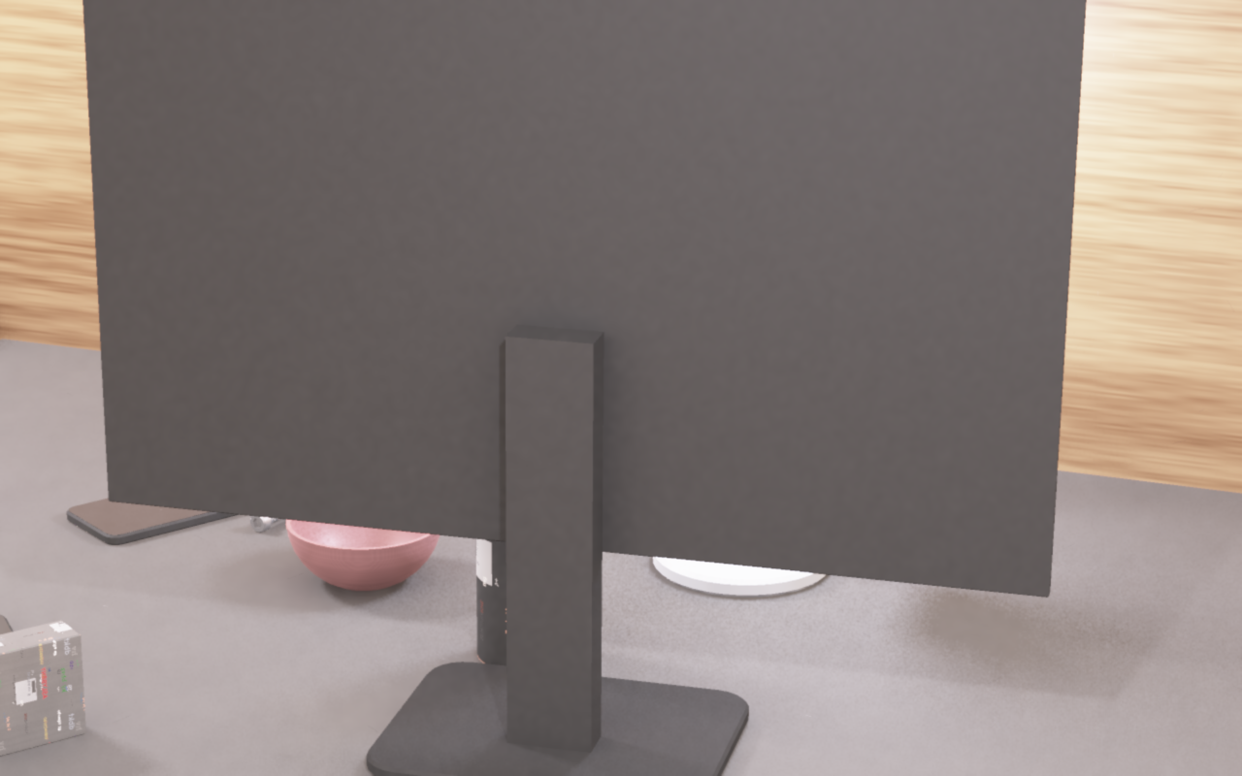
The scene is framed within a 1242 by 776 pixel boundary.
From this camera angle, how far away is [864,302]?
1.687 m

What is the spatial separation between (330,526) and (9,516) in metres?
0.269

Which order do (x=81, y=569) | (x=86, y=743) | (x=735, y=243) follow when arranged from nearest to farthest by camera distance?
(x=735, y=243) < (x=86, y=743) < (x=81, y=569)

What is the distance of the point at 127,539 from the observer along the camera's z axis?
2148mm

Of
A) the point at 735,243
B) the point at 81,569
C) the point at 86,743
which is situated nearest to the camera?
the point at 735,243

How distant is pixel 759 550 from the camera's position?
1753 mm

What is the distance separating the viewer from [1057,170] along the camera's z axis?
5.363ft

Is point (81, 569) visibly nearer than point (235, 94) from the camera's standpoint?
No

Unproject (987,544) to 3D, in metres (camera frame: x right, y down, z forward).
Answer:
(0.220, 0.094, 1.716)

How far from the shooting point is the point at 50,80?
252.6 centimetres

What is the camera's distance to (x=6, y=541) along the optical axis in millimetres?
2151

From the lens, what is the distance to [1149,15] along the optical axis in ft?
7.163

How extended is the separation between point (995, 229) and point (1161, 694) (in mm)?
418

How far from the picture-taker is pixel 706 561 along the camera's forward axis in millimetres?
1764

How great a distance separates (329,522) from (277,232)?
192 millimetres

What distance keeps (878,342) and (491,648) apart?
39.2 centimetres

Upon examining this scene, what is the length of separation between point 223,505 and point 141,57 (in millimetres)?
293

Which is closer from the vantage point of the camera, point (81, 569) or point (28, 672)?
point (28, 672)

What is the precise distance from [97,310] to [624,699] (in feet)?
2.949

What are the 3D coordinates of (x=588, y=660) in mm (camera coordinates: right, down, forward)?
(-20, 169, 1776)

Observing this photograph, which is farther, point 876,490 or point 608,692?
point 608,692

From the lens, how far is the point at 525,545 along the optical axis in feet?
5.780

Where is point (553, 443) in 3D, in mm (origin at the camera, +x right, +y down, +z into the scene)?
(-41, 34, 1736)
